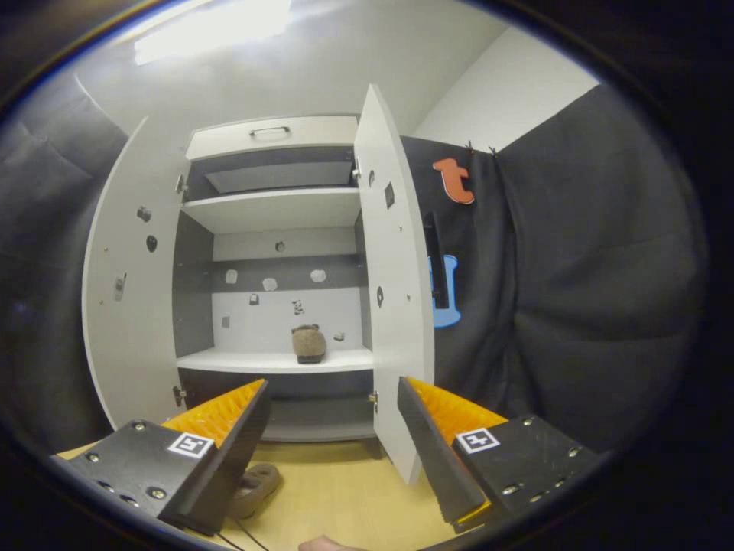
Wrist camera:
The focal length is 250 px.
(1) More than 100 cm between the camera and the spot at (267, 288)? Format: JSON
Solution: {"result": false}
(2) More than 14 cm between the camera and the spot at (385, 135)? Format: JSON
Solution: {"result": true}
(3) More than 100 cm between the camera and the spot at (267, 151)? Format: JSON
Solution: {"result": false}
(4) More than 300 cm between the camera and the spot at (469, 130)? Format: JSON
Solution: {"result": false}
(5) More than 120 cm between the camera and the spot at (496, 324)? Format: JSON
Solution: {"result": false}
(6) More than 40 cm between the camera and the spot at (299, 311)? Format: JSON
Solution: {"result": true}
